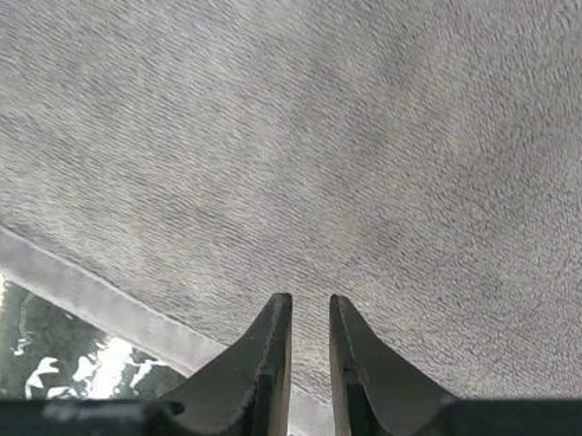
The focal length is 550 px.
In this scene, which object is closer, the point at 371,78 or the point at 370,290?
the point at 371,78

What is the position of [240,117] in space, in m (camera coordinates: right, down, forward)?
(-0.016, -0.033, 0.183)

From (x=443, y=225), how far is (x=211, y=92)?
0.290ft

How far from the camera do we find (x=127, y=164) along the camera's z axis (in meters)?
0.200

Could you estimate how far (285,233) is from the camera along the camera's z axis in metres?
0.192

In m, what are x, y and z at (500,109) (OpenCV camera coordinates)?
(0.063, -0.033, 0.162)

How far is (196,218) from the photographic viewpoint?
0.653ft

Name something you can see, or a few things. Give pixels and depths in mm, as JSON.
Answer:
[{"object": "grey cloth", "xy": [352, 79], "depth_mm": 170}]

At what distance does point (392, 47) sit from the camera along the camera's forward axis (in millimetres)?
164

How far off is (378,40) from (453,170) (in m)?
0.046

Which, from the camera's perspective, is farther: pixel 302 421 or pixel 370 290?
pixel 302 421

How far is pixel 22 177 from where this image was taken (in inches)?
8.38

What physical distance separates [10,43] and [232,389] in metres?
0.169

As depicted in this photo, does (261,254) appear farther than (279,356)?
Yes

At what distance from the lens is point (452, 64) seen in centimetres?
16.1

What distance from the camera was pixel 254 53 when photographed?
0.176 metres

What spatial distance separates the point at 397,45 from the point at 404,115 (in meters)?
0.021

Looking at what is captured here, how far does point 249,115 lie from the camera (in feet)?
0.598
